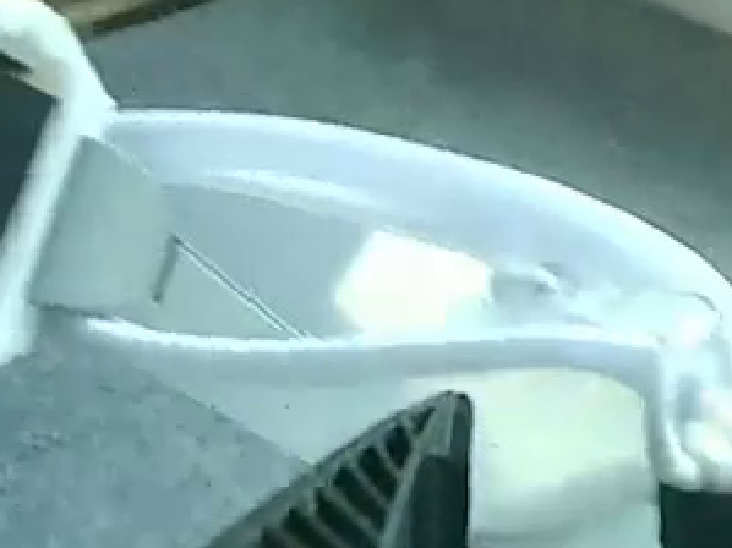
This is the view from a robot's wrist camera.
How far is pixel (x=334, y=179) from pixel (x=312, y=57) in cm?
About 41.1 cm
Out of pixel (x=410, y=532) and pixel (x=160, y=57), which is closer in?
Pixel (x=410, y=532)
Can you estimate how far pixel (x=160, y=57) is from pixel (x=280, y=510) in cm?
About 51.6 cm
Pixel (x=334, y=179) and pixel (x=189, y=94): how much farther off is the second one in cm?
About 38.2 cm
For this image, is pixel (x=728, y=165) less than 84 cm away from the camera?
Yes
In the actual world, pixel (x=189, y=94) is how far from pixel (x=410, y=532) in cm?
About 47.3 cm
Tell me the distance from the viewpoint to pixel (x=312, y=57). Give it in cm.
About 58.1 cm
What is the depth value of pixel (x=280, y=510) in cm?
About 10.7 cm
